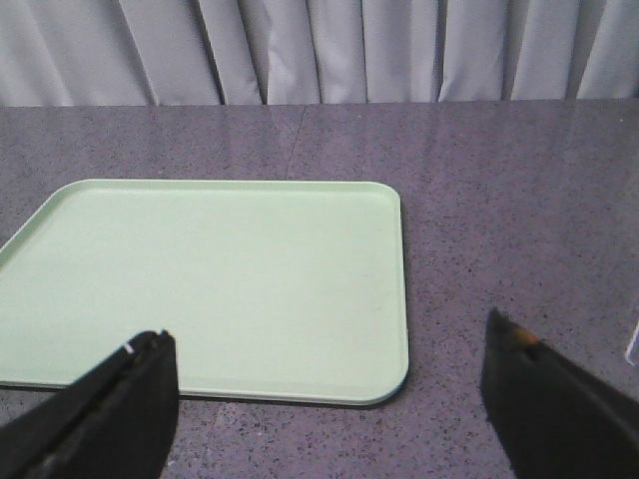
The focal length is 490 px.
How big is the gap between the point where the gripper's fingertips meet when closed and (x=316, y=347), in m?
0.26

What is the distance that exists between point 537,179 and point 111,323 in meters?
0.45

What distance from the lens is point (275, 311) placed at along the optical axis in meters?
0.40

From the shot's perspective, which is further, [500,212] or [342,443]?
[500,212]

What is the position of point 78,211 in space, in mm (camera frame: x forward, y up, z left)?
(534, 18, 257)

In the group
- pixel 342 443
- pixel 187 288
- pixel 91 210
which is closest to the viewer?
pixel 342 443

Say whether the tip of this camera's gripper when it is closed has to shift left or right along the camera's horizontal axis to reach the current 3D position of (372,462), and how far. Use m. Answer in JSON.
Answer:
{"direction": "right", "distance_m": 0.031}

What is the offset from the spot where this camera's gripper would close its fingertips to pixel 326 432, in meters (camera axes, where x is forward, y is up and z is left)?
(0.201, -0.100, -0.004)

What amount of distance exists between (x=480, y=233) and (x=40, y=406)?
1.438 ft

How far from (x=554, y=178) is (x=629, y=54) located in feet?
0.85

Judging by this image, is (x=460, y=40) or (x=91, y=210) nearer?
(x=91, y=210)

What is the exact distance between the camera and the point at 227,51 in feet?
2.35

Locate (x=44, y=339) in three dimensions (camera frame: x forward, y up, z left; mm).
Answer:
(392, -88, 215)

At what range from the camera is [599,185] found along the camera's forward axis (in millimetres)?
522

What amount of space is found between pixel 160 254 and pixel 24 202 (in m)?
0.22

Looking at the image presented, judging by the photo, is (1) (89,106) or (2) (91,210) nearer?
(2) (91,210)

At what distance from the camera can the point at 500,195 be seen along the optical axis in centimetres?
51.8

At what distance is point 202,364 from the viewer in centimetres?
36.2

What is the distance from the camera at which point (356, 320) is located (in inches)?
15.24

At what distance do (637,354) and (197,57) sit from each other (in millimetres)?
646

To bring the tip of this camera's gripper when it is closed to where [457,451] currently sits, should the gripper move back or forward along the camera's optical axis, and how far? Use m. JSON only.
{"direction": "forward", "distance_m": 0.187}

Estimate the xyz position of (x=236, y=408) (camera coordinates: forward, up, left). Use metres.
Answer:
(0.336, -0.123, 0.054)

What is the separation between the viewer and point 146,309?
0.41 metres

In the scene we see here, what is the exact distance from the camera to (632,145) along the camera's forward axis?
58.5 cm

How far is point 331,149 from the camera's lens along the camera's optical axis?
2.047 ft

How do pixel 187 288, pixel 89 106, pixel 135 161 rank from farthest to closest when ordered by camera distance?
pixel 89 106 > pixel 135 161 > pixel 187 288

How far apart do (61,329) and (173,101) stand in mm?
465
